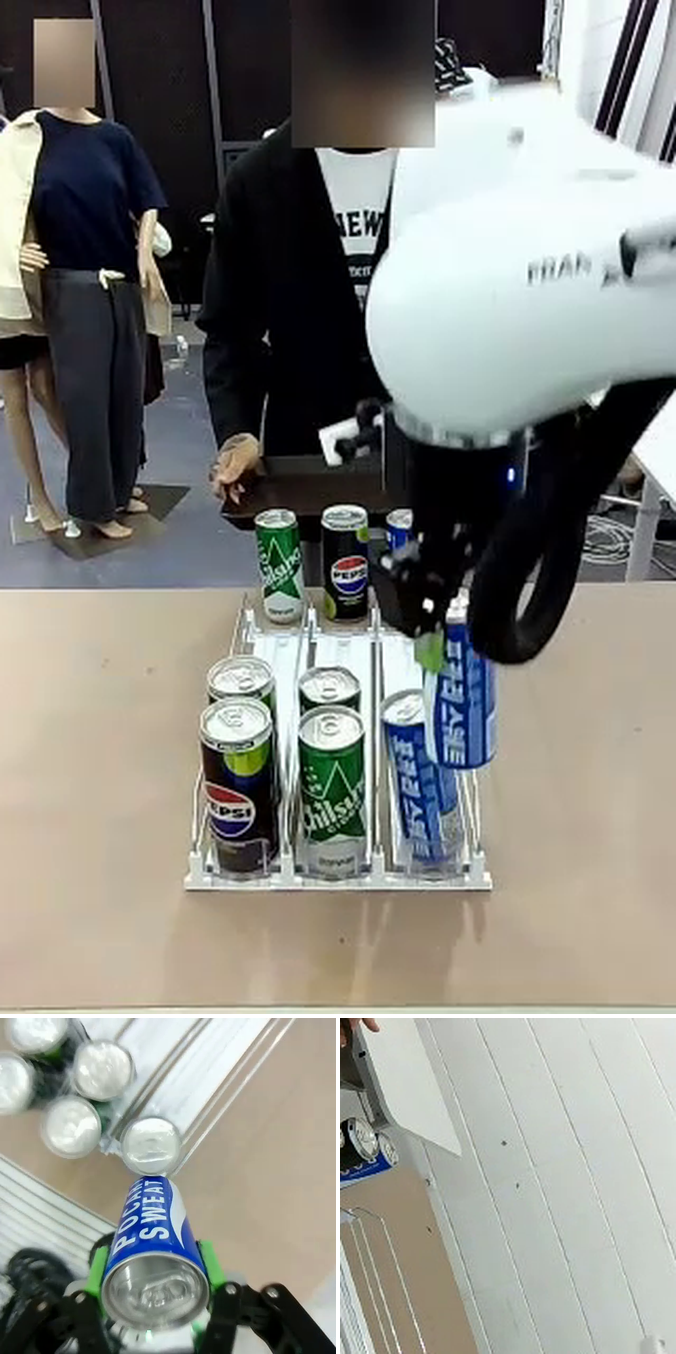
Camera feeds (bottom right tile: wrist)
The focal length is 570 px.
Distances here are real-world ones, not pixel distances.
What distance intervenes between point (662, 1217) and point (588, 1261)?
0.32 meters

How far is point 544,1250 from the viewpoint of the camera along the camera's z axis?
2.13m

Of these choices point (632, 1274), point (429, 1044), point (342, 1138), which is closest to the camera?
point (342, 1138)

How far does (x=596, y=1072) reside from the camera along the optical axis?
7.114 feet

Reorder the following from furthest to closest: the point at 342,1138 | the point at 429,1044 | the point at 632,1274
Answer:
the point at 429,1044
the point at 632,1274
the point at 342,1138

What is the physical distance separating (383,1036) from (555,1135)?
0.94 metres

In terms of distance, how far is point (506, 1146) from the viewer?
2194mm

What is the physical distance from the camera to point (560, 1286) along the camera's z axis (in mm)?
2106

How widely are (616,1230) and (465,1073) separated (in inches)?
33.25

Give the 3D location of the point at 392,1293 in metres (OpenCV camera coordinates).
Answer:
(-0.179, 0.169, 0.879)

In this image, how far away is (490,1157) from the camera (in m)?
2.20

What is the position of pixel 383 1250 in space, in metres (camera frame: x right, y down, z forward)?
(-0.198, 0.104, 0.897)

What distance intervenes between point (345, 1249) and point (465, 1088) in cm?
154.3

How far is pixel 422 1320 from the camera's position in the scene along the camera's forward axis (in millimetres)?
961

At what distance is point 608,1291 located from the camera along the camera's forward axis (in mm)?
2071

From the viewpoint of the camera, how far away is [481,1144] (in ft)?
7.26

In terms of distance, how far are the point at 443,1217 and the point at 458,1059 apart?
63.5 cm

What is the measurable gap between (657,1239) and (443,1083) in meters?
1.03

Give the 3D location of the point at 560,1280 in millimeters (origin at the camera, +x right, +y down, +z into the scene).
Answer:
(198, 347, 2109)

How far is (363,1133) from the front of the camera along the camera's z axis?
638 mm

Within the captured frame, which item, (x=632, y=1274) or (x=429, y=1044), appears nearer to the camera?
(x=632, y=1274)
